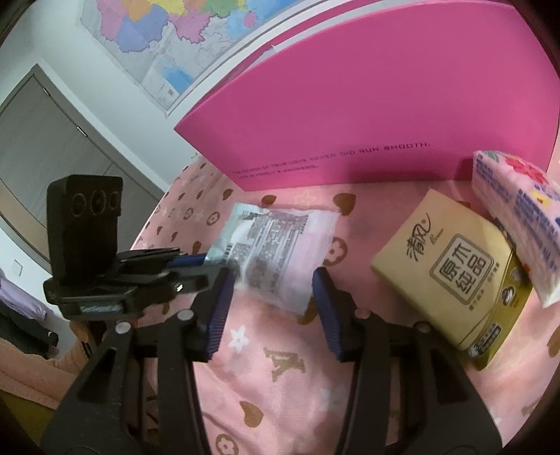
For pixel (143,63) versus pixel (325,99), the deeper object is pixel (143,63).
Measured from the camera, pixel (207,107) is 0.14 meters away.
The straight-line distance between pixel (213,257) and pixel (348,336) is 0.12 meters.
